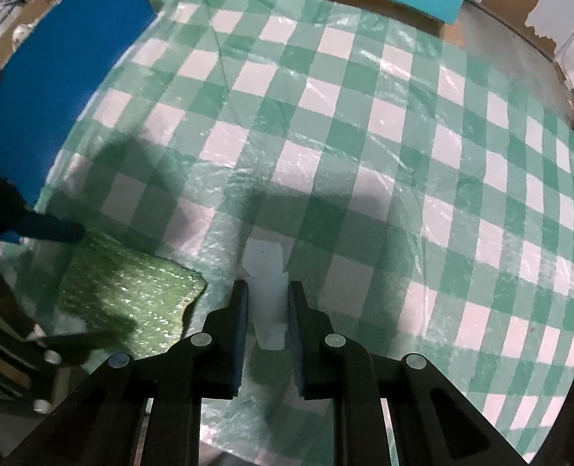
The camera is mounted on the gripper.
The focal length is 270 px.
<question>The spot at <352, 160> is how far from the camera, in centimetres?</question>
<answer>19.2 cm</answer>
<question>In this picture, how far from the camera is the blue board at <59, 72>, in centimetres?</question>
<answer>14.0 cm</answer>
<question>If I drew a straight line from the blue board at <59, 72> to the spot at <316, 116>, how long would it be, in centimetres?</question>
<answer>23.8 cm</answer>
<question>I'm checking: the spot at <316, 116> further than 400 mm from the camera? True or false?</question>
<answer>False</answer>
